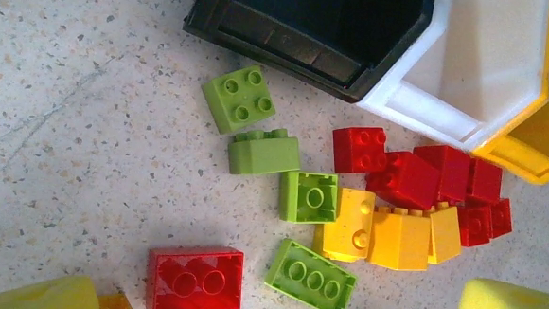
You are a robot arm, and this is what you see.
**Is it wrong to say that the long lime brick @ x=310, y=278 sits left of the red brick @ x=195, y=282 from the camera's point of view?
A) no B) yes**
B) yes

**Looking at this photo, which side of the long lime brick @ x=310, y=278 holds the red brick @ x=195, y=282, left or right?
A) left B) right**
A) left

